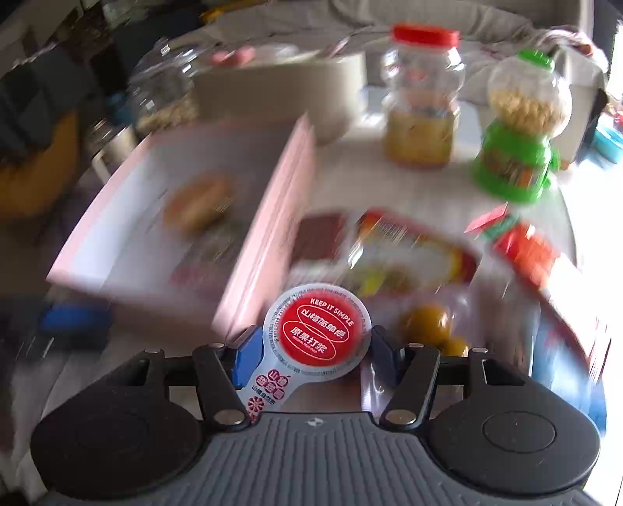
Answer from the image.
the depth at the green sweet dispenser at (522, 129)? 0.193 m
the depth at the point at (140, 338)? 0.203 m
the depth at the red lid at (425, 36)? 0.177 m
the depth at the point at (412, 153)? 0.266 m
